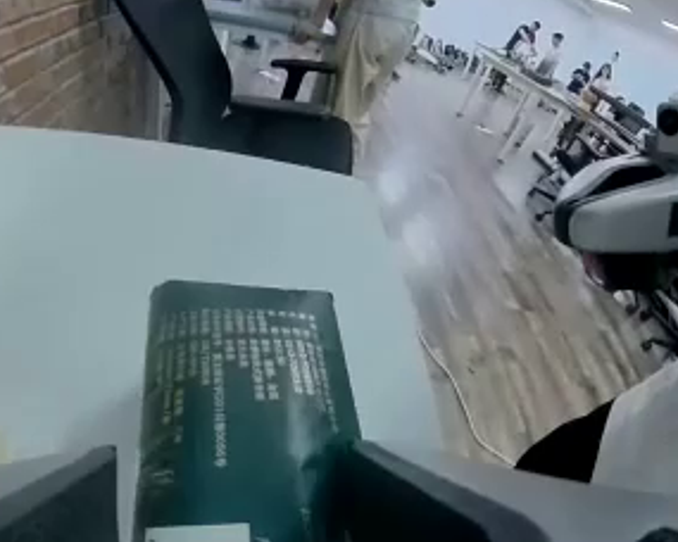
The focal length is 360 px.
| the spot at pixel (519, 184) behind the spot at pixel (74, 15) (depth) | 251 cm |
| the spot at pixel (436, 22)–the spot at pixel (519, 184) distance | 309 cm |
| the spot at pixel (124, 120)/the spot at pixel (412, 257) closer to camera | The spot at pixel (124, 120) |
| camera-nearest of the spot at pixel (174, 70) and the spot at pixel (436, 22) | The spot at pixel (174, 70) |
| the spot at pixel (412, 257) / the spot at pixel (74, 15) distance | 158 cm |
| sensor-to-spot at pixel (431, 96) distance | 427 cm |
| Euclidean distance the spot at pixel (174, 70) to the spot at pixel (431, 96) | 412 cm |
